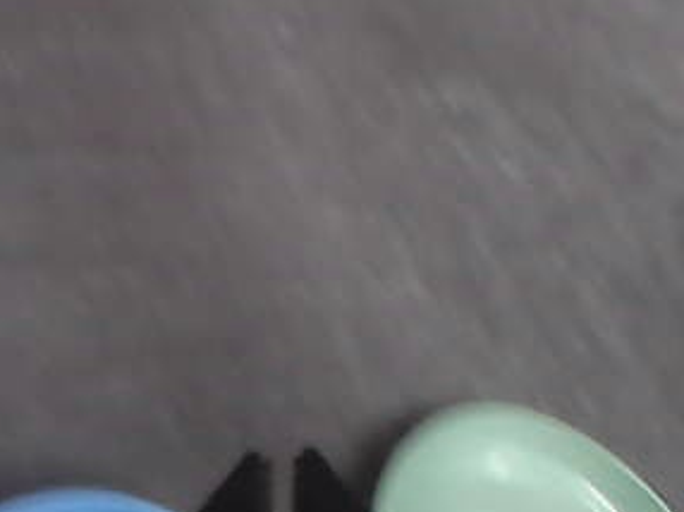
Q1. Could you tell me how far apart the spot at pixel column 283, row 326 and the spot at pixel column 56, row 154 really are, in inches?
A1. Roughly 5.5in in a straight line.

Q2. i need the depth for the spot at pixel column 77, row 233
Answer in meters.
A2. Somewhere near 0.501m.

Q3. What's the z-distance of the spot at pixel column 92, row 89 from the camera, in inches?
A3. It's about 22.3in away.

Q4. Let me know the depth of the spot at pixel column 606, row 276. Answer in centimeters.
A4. Around 70.1cm.

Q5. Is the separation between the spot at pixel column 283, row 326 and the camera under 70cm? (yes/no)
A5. Yes

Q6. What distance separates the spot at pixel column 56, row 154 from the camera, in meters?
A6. Approximately 0.524m.

